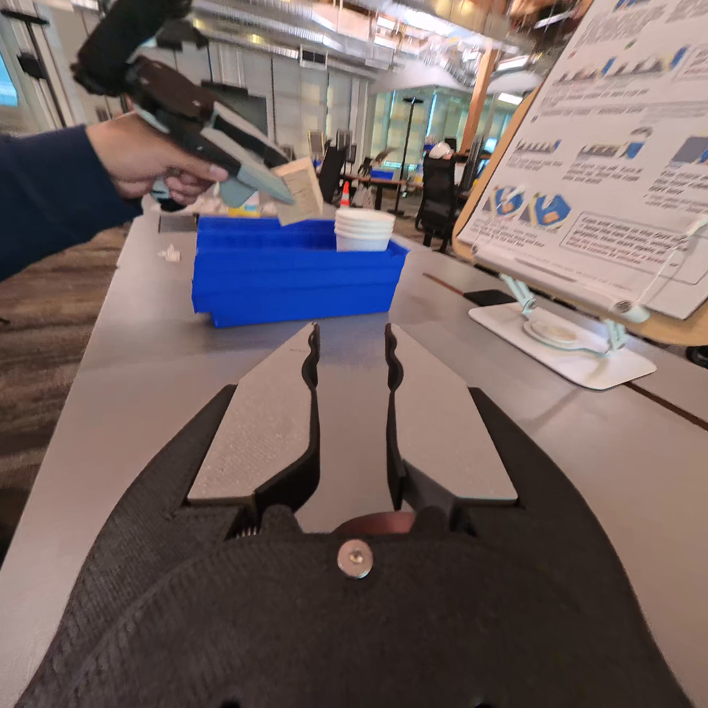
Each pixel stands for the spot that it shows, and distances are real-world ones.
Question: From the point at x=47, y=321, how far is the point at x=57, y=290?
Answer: Around 516 mm

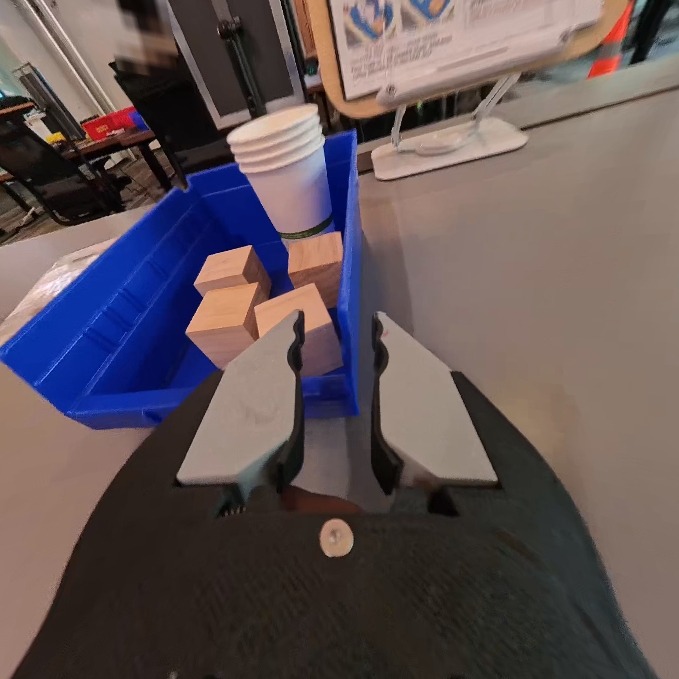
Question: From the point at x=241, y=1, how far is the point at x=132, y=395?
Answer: Around 810 mm

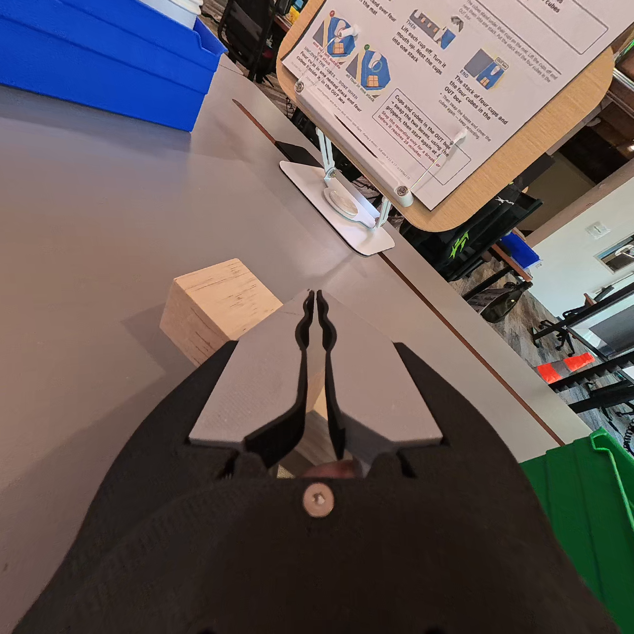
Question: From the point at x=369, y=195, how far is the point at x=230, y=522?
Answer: Around 3346 mm

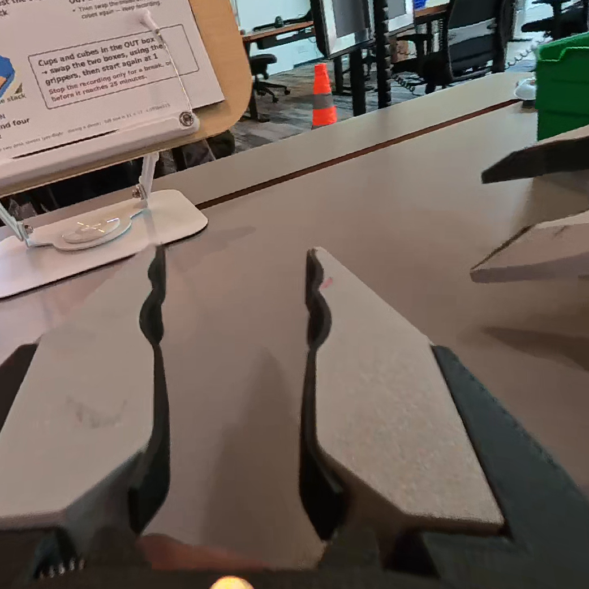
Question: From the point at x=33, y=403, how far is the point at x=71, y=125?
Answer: Around 325 mm

